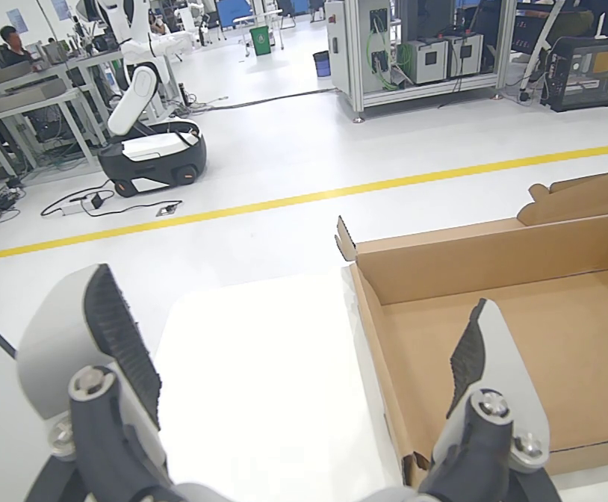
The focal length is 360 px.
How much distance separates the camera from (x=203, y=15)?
6.254 meters

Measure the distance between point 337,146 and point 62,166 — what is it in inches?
102.37

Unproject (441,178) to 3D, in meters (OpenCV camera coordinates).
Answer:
(0.771, -0.406, 2.059)

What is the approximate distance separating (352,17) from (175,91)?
2.215 meters

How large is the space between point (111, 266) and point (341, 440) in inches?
73.93

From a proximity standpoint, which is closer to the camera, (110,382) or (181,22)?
(110,382)

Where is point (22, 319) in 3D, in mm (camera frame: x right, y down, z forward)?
(-1333, 317, 1583)

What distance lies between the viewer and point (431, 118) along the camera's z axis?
2.768 metres

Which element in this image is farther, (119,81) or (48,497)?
(119,81)

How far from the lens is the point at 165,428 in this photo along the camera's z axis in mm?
321

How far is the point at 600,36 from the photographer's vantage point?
2.449 metres

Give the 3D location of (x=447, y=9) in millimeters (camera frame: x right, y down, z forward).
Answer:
(1202, -2023, 3117)

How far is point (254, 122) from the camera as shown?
11.000 ft

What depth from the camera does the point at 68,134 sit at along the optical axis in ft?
11.544

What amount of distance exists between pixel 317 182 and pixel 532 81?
204.5 cm

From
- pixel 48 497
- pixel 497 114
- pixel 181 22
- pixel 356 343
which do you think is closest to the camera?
pixel 48 497

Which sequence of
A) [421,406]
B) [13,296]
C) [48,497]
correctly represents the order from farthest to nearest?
[13,296]
[421,406]
[48,497]

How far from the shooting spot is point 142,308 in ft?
5.031

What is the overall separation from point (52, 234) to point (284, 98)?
100.67 inches

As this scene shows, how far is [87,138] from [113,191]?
3.660ft

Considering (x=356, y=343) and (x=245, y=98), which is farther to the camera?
(x=245, y=98)

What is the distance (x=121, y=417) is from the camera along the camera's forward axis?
72mm

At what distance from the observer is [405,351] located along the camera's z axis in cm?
35.4
